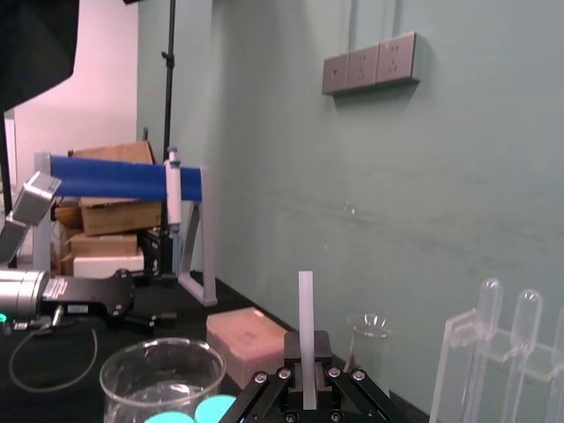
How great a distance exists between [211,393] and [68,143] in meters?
2.69

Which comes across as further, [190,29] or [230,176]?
[190,29]

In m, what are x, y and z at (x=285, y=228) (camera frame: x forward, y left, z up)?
(1.101, -0.001, -0.037)

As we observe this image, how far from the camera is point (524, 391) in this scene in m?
0.56

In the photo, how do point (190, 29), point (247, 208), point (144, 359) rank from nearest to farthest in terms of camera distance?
point (144, 359) < point (247, 208) < point (190, 29)

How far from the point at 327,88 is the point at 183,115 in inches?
44.57

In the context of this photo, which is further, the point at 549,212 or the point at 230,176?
the point at 230,176

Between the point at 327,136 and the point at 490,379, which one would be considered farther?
the point at 327,136

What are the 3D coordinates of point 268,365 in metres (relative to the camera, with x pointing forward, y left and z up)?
(0.461, 0.023, -0.198)

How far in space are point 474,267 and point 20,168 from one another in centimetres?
270.8

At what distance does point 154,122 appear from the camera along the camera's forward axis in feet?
7.57

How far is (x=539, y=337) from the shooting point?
55.5 cm

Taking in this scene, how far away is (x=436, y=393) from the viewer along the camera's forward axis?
0.25 metres

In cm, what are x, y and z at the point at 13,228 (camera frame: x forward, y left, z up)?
(34.3, 27.1, -1.2)

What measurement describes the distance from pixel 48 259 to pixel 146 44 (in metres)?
2.37

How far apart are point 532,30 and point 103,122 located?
104.46 inches

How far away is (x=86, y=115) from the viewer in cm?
245.4

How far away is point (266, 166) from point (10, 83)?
83.2cm

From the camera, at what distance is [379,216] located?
80.7 centimetres

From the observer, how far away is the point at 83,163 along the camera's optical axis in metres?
0.58

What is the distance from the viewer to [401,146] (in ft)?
2.48

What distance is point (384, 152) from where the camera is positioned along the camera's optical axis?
2.601ft

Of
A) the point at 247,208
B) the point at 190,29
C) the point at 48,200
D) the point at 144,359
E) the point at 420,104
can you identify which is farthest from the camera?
the point at 190,29
